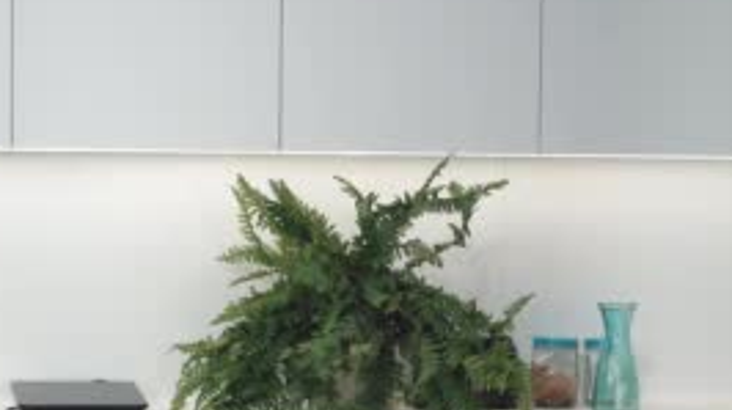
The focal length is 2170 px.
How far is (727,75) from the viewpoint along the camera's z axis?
5102mm

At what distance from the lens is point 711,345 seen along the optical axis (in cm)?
544

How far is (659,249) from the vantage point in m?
5.40

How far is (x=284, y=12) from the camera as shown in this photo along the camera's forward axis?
4.84 metres

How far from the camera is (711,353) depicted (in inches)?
214

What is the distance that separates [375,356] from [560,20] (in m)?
0.95

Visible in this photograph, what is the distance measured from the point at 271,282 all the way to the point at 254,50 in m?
0.61

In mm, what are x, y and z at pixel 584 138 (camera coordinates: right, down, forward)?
(500, -151, 5001)

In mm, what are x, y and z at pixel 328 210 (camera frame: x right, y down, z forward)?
(-89, 13, 5182)

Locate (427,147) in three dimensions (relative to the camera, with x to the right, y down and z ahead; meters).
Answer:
(0.14, -0.13, 4.90)

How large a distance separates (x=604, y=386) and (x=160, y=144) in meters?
1.15

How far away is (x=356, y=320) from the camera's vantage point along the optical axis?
4.66 m

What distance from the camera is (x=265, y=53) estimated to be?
482 centimetres

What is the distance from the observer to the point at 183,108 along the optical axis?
4785 millimetres

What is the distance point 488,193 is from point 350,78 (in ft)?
1.32

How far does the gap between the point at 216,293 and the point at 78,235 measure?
0.35 meters

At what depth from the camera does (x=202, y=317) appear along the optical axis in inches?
201

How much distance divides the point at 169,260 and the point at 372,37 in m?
0.73
